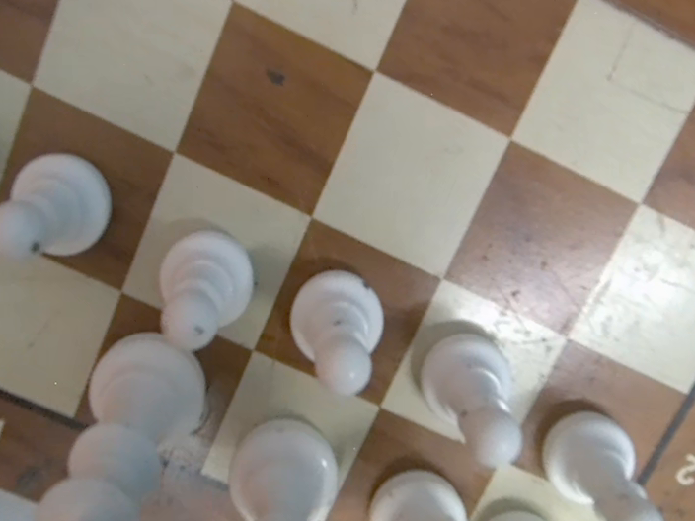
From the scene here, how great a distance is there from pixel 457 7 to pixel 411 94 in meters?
0.015

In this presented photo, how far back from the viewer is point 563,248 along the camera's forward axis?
12.0 cm

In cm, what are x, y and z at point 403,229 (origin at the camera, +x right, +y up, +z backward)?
(0.9, 0.5, -11.7)

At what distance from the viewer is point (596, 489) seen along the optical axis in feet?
0.384

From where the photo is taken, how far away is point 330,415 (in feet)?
0.410

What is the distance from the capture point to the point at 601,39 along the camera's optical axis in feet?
0.363

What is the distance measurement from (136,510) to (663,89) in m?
0.102

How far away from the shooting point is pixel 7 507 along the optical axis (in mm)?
144

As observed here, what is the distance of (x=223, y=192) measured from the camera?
11.3 centimetres

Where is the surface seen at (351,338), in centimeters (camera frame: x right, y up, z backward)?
(0.0, -1.1, -10.0)

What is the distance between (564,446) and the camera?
124 mm

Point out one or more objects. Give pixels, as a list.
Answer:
- white bishop [277,510]

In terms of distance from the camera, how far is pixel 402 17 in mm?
107

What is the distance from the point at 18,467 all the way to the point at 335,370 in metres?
0.069

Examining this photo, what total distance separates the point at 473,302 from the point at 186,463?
0.060 m
